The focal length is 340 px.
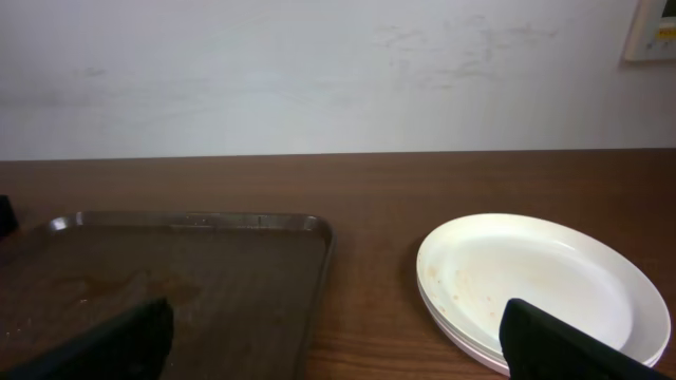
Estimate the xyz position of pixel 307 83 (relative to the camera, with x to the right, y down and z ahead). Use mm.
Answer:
(-46, -178, 583)

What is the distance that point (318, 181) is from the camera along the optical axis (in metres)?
0.544

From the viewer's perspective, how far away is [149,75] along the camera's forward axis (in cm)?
61.2

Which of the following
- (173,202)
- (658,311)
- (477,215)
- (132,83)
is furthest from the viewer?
(132,83)

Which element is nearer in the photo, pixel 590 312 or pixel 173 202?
pixel 590 312

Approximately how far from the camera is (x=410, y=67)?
0.548m

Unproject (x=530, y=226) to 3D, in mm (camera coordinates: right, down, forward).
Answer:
(206, 40, 358)

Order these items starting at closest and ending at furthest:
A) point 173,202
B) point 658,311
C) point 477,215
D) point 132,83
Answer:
point 658,311 < point 477,215 < point 173,202 < point 132,83

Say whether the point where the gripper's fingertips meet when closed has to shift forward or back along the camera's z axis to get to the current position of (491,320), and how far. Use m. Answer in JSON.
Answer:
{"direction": "forward", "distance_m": 0.190}

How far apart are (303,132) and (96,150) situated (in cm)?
44.5

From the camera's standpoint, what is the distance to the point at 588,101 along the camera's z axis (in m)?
0.535

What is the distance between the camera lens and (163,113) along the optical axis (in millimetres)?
644

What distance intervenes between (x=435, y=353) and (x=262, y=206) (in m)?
0.304

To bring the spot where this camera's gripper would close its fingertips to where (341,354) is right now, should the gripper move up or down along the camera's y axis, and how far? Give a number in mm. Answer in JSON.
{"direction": "down", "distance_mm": 98}

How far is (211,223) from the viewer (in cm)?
45.2

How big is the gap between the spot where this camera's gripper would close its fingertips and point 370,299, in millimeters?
239

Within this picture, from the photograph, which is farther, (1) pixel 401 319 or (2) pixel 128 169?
(2) pixel 128 169

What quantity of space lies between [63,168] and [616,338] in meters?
0.879

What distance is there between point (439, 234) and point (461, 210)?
0.102m

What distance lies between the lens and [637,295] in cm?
27.5

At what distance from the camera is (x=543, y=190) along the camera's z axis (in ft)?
1.527

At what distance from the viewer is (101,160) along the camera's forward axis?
2.287ft

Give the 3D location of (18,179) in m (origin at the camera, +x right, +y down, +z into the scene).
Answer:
(-0.603, -0.017, 0.647)

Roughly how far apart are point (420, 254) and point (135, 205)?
0.434 m

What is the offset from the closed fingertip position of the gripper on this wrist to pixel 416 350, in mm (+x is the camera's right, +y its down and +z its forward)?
(65, 94, 175)

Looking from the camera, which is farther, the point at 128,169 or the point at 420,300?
the point at 128,169

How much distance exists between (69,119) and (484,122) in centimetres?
79.0
